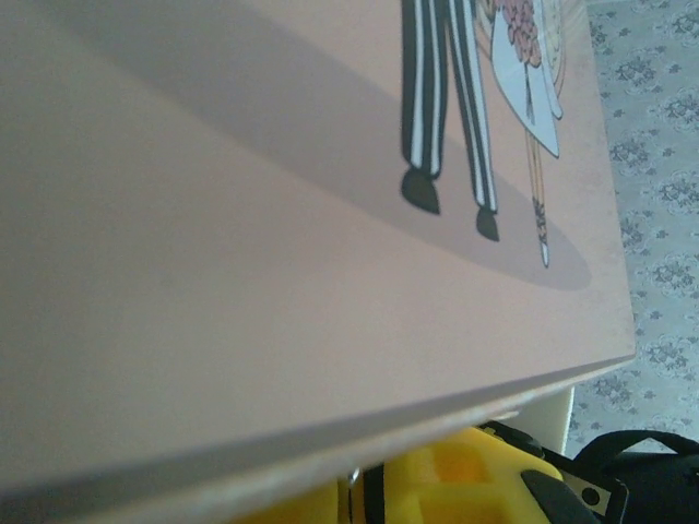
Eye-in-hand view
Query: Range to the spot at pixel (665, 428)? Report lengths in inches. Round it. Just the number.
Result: 24
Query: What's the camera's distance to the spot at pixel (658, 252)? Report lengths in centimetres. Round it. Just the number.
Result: 61
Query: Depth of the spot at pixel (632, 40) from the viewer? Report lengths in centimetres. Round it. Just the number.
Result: 61
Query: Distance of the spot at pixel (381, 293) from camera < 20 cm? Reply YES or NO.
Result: YES.
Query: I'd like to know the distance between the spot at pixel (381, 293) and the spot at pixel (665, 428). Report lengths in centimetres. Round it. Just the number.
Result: 74
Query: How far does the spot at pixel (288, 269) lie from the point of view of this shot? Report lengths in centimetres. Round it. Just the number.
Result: 5
